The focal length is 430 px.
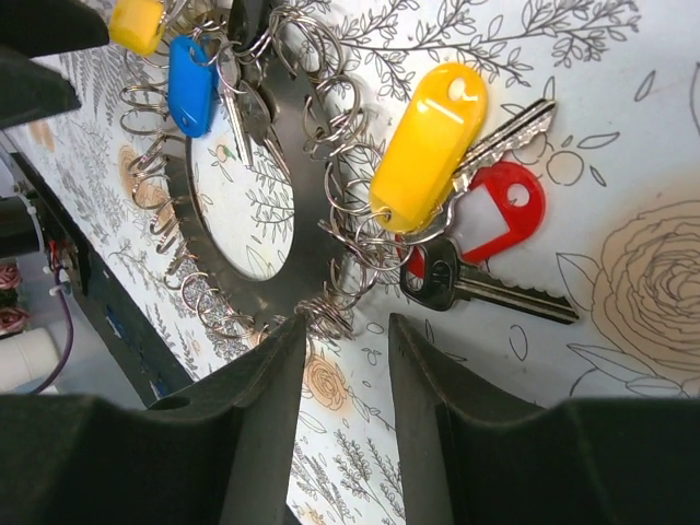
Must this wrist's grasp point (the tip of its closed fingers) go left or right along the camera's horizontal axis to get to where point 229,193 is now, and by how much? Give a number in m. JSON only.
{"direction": "left", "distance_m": 0.056}

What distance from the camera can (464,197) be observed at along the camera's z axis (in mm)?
120

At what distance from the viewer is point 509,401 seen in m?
0.075

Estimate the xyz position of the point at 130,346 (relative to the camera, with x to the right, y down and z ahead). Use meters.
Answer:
(-0.200, 0.072, 0.389)

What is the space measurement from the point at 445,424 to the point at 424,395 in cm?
1.9

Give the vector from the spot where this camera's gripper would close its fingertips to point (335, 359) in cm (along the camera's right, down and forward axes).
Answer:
(-0.5, 2.0, 3.3)

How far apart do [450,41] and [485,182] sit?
0.123 feet

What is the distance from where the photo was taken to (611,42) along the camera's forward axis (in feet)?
0.287

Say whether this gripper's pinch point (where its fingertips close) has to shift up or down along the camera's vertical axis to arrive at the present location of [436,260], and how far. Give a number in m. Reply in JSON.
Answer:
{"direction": "up", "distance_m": 0.021}

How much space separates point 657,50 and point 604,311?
2.24 inches

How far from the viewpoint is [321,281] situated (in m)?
0.169

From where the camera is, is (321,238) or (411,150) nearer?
(411,150)

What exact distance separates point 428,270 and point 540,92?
0.187ft

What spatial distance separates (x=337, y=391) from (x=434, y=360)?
0.323 feet

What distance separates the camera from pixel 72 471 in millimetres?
31

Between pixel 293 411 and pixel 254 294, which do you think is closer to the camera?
pixel 293 411

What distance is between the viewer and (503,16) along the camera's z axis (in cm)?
10.0

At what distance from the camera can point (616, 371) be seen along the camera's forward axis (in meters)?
0.106

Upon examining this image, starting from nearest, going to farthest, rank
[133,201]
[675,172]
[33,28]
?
1. [675,172]
2. [33,28]
3. [133,201]

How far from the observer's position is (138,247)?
303 millimetres

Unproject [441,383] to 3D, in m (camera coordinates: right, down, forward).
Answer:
(0.018, 0.023, 0.086)

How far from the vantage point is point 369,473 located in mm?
190

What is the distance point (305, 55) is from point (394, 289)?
8.5 centimetres

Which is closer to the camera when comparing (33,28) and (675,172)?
(675,172)

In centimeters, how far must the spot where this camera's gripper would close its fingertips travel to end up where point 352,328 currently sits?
2.1

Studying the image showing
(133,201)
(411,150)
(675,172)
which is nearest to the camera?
(675,172)

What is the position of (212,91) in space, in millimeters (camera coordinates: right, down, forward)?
(-58, -75, 181)
